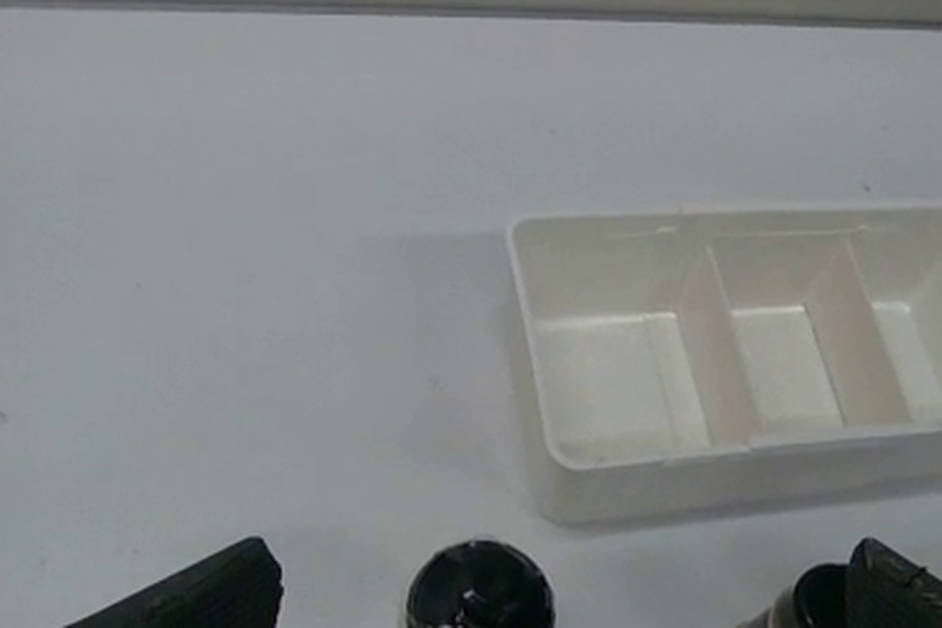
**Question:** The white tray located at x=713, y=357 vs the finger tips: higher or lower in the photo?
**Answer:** higher

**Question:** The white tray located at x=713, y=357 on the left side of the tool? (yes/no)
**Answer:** no

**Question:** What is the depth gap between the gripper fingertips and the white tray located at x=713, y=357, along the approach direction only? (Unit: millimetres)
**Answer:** 301 millimetres

